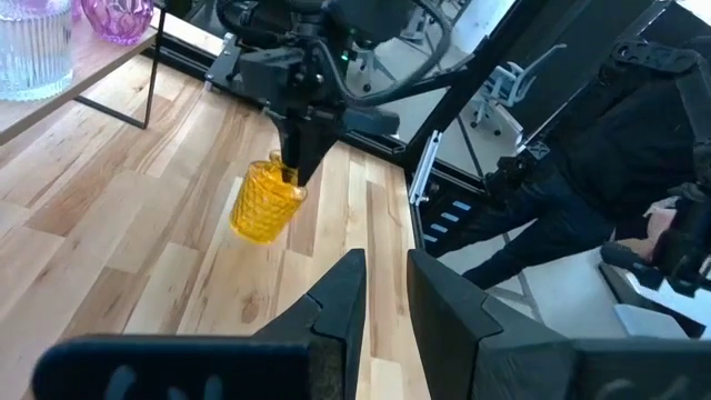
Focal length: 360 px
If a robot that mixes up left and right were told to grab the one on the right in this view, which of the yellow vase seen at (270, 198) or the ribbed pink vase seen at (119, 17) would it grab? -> the ribbed pink vase
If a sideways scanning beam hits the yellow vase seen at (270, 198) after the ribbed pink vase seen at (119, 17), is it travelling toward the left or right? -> right
